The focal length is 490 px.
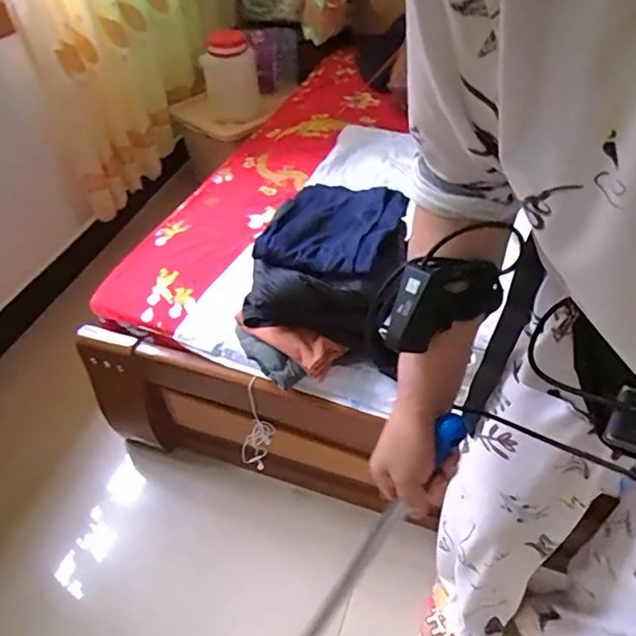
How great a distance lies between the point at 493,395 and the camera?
593 millimetres

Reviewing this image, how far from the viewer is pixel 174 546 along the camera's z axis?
3.925 feet

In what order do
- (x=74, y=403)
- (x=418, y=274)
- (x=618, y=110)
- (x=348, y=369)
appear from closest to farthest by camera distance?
1. (x=618, y=110)
2. (x=418, y=274)
3. (x=348, y=369)
4. (x=74, y=403)

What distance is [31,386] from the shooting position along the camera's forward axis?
1.77 m

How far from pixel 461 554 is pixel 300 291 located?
501mm

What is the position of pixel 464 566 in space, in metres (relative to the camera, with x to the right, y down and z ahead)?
(0.234, 0.398, 0.791)

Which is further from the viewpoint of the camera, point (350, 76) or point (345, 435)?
point (350, 76)

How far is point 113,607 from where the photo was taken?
3.570 feet

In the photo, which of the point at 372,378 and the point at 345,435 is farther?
the point at 345,435

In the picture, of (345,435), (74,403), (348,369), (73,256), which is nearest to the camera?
(348,369)

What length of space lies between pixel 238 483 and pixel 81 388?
1.07 m

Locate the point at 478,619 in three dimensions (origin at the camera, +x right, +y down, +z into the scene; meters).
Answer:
(0.310, 0.582, 0.952)

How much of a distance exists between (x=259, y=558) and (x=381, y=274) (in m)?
0.78

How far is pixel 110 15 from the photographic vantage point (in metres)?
1.45

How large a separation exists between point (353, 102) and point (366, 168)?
44.9 cm

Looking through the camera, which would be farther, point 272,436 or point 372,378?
point 272,436

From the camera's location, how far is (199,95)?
6.148 feet

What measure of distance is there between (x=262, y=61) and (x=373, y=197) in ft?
4.38

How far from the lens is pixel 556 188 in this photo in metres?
0.26

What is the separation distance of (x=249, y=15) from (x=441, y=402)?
2.23 meters

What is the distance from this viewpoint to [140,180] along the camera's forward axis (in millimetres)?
1948

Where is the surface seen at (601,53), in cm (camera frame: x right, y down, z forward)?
(11.6, -10.8, 20.2)

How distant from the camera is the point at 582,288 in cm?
30.4
